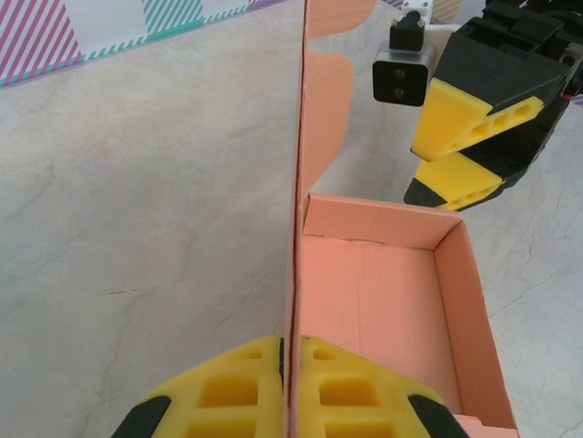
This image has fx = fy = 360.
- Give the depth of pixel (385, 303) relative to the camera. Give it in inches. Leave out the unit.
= 9.4
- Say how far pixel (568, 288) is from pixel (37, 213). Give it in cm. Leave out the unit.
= 44.0
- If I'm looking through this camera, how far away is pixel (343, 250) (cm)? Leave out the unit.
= 25.7
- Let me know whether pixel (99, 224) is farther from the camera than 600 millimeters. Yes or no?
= no
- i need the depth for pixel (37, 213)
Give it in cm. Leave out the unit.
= 27.3
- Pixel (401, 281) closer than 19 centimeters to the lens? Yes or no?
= no
